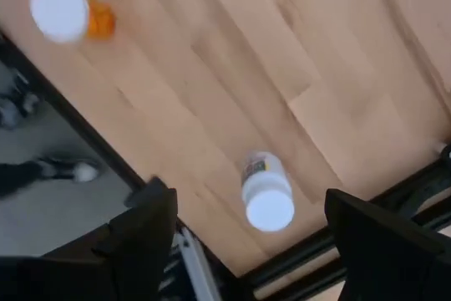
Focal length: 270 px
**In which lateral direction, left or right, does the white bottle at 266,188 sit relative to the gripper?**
Right.

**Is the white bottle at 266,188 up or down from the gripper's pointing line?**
Down.

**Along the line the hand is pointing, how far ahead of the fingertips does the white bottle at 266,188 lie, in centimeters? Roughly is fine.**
12 cm.

